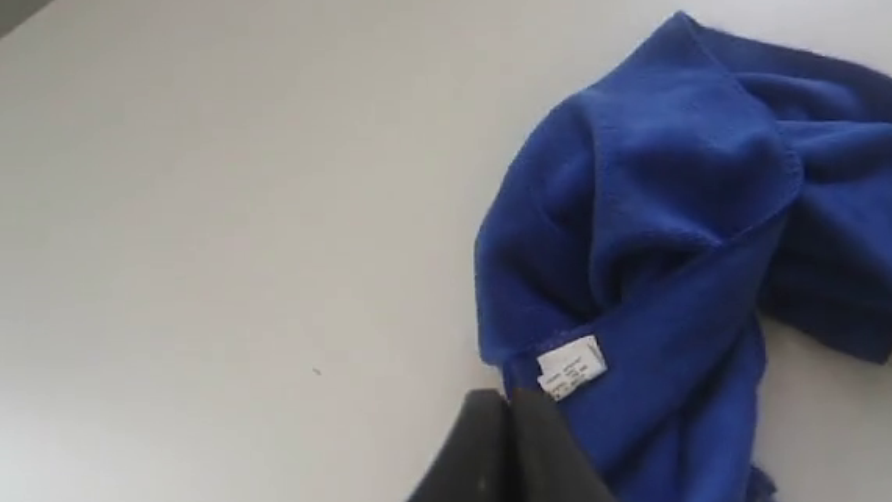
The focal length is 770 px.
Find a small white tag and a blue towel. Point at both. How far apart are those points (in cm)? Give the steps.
Small white tag: at (570, 365), depth ≈ 32.3 cm
Blue towel: at (730, 177), depth ≈ 32.5 cm
Difference across the image ≈ 10.4 cm
Depth difference = 32.5 - 32.3 = 0.2 cm
Total distance = √(difference across the image² + depth difference²) = √(10.4² + 0.2²) = 10.4 cm
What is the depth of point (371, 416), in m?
0.374
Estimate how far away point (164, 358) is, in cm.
41.5
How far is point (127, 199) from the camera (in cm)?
46.8
